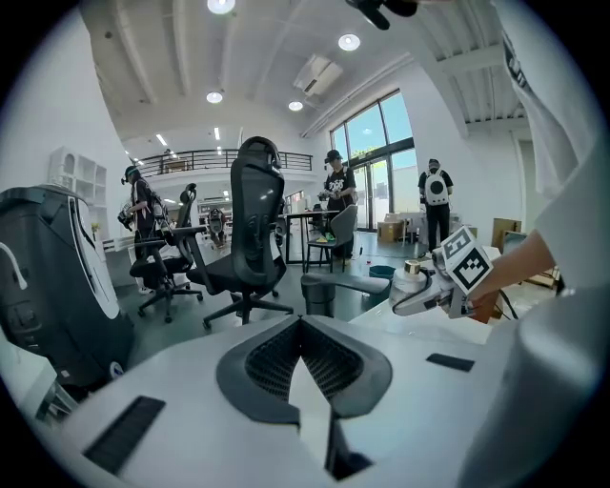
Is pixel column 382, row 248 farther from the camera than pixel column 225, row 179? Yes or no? No.
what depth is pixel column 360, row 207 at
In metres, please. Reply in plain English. Pixel column 360, row 207 is at a depth of 4.67 metres.
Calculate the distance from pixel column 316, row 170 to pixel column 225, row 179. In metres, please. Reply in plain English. Pixel column 316, row 170 and pixel column 225, row 179 are 3.78 metres apart.
